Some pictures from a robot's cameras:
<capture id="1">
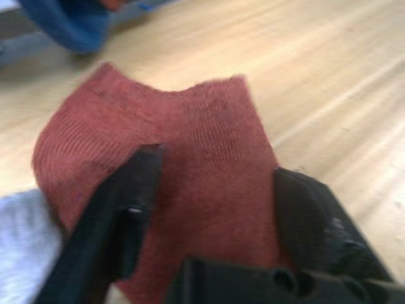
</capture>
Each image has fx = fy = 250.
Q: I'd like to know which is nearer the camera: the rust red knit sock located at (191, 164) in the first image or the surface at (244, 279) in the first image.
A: the surface at (244, 279) in the first image
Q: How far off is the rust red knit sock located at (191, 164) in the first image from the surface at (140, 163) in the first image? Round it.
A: 3 centimeters
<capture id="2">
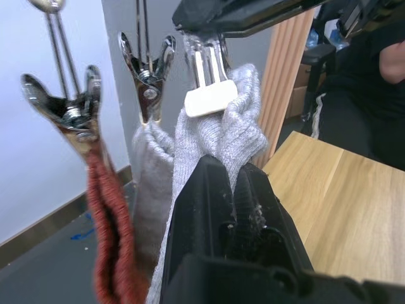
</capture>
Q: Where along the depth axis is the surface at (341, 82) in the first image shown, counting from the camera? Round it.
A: 16 centimeters
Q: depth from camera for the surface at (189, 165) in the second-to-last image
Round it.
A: 11 centimeters
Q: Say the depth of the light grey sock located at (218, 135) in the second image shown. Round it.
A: 9 centimeters
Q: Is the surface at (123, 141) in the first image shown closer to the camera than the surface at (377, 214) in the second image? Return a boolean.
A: true
